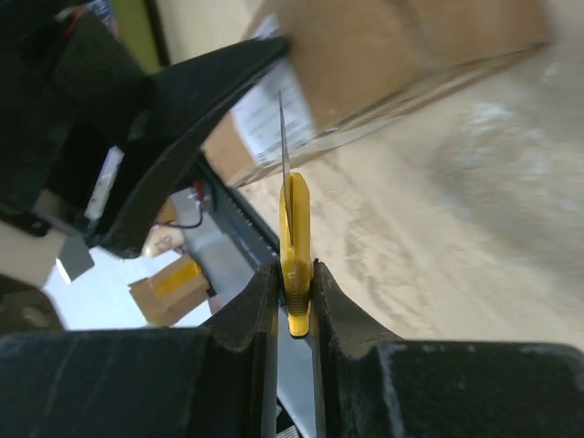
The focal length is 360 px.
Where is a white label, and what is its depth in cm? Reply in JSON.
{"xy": [256, 113], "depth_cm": 21.0}
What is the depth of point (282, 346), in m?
0.679
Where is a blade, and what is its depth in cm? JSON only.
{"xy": [283, 123], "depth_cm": 19.1}
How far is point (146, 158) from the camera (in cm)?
15.5
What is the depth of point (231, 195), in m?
0.580
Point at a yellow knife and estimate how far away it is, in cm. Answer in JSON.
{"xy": [295, 255], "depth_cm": 11.3}
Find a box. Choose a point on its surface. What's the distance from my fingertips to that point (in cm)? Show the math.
Where the fingertips would meet: at (295, 267), depth: about 14.9 cm
Box: at (167, 296), depth: about 98.3 cm
Forward = object depth - fingertip depth = 98.3 - 14.9 = 83.4 cm
Right of the fingertips: about -36.1 cm
Down from the fingertips: about 17.9 cm
Distance = sqrt(forward^2 + right^2 + down^2) = sqrt(83.4^2 + (-36.1)^2 + 17.9^2) = 92.6 cm
